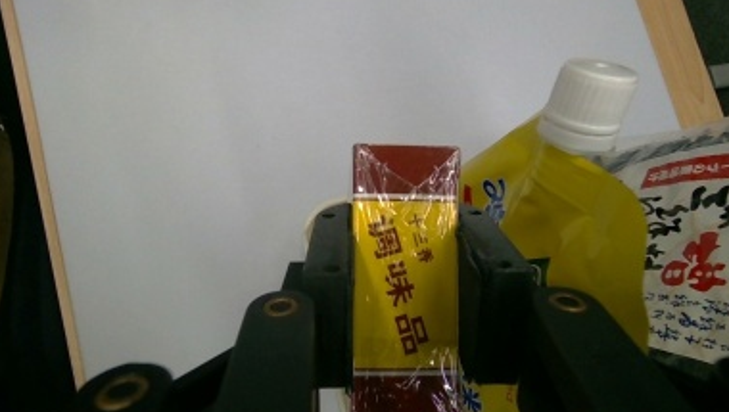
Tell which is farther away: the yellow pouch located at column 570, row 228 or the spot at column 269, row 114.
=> the spot at column 269, row 114
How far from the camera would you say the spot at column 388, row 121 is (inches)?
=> around 12.9 in
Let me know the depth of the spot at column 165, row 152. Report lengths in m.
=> around 0.296 m
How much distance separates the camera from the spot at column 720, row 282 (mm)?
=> around 161 mm
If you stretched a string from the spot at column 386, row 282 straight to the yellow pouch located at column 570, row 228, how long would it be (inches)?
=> around 2.4 in
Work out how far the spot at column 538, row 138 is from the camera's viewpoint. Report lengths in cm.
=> around 13.4 cm
